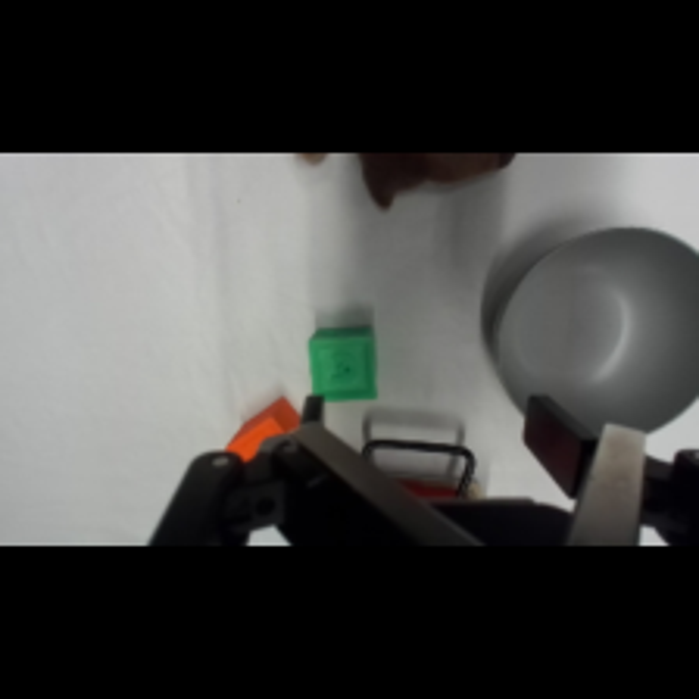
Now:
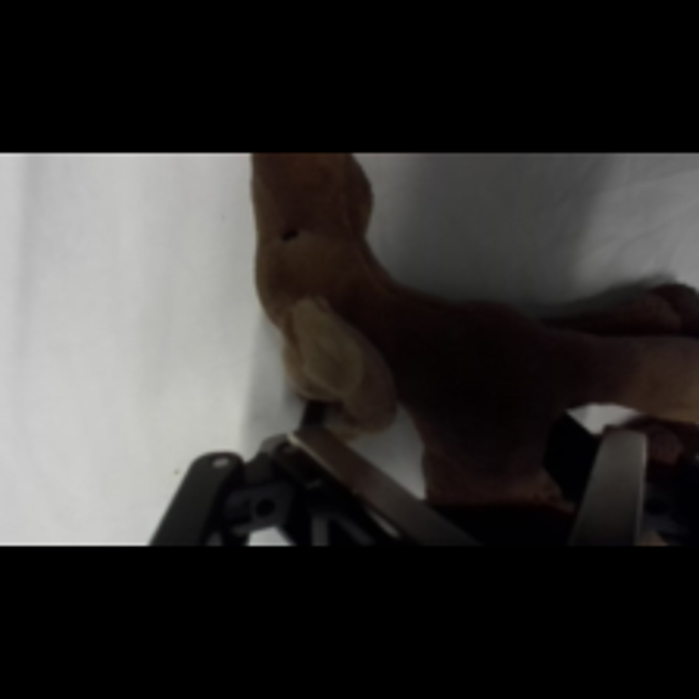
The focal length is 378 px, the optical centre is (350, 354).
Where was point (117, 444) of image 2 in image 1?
[206, 191]
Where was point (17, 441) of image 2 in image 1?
[159, 199]
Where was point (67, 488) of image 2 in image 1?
[186, 221]
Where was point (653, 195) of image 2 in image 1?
out of view
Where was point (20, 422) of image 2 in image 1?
[159, 188]
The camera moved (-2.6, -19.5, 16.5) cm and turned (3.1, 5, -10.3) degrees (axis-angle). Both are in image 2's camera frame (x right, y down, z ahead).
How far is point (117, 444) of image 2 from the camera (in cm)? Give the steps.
Match in image 1: (206, 191)
Lens distortion: small
With the camera's turn undone = (206, 191) rotated by (-3.1, -5, 10.3) degrees = (202, 183)
Parallax in y = 183 − 444 = -261 px
Pixels from centre = 183 − 354 = -171 px
Depth = (focal length × move down − pixels from centre × move ahead) ÷ parallax = (378 × (-19.5) − (-171) × 16.5) ÷ (-261) = (-7371 − (-2821.5)) ÷ (-261) = -4549.5 ÷ (-261) = 17.4 cm
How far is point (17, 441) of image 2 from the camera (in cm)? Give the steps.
Match in image 1: (159, 199)
Lens distortion: small
With the camera's turn undone = (159, 199) rotated by (-3.1, -5, 10.3) degrees = (151, 181)
Parallax in y = 181 − 441 = -260 px
Pixels from centre = 181 − 354 = -173 px
Depth = (focal length × move down − pixels from centre × move ahead) ÷ parallax = (378 × (-19.5) − (-173) × 16.5) ÷ (-260) = (-7371 − (-2854.5)) ÷ (-260) = -4516.5 ÷ (-260) = 17.4 cm
